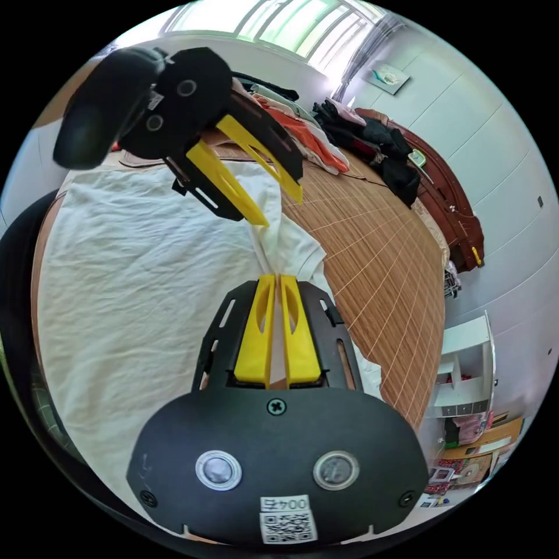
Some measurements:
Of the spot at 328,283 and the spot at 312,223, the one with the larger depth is the spot at 312,223.
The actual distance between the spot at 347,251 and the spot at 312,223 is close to nine centimetres.
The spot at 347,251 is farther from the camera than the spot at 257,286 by twenty-two centimetres.
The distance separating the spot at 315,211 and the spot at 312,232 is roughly seven centimetres.
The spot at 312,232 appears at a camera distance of thirty centimetres.
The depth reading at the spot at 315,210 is thirty-three centimetres.
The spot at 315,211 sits thirty-three centimetres from the camera.
